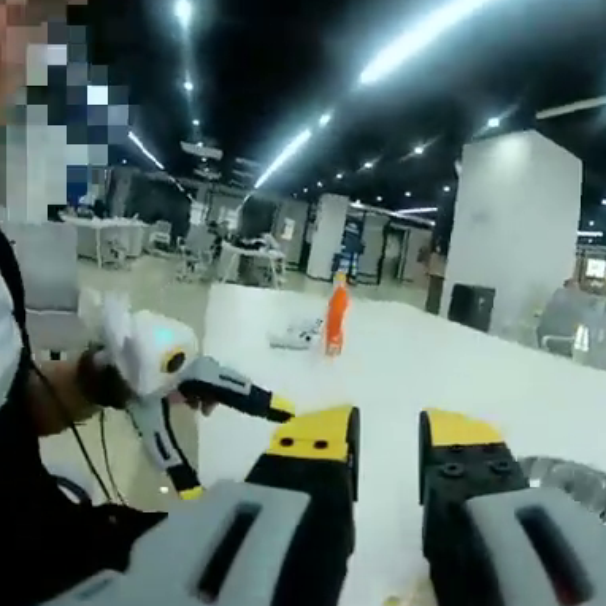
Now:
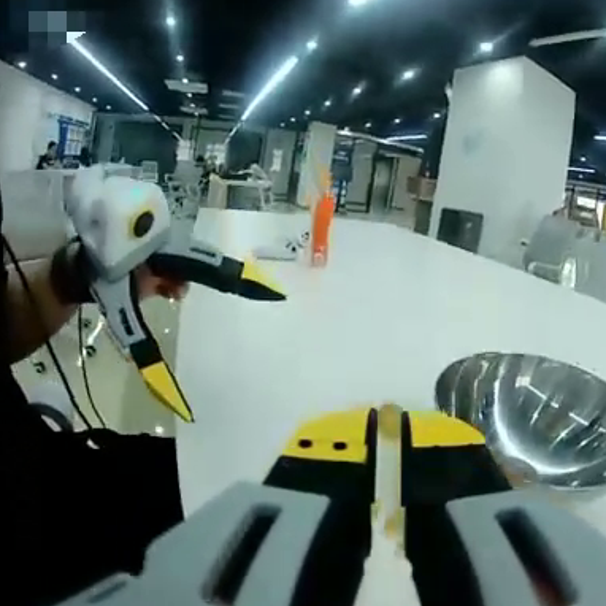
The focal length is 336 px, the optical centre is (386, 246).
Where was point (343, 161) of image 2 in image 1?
[354, 233]
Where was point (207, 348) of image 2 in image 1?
[227, 443]
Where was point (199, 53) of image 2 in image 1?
[214, 118]
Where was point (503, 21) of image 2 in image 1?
[511, 95]
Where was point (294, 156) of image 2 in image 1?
[306, 226]
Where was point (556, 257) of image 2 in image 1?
[568, 328]
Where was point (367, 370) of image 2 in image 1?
[384, 469]
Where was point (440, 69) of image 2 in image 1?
[450, 143]
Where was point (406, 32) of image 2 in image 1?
[417, 106]
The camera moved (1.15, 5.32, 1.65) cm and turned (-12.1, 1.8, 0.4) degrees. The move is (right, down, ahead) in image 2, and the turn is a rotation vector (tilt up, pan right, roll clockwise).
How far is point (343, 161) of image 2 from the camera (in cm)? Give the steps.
Match in image 1: (354, 233)
Lens distortion: small
Corrected for the turn = (354, 233) rotated by (12.1, -1.8, -0.4) degrees = (342, 160)
Shift in x = 342 - 343 = -1 px, too small to triangulate
Depth by eye ~ 593.7 cm
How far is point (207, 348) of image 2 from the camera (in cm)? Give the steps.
Match in image 1: (227, 443)
Lens distortion: too large to triangulate
Depth by eye ~ 38.6 cm
